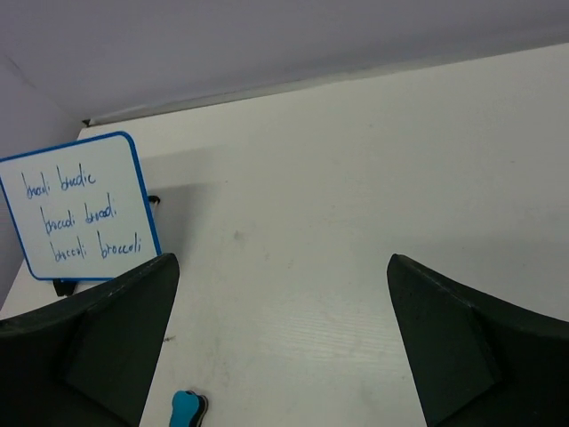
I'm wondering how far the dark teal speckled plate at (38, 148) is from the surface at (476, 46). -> I can't see the dark teal speckled plate here.
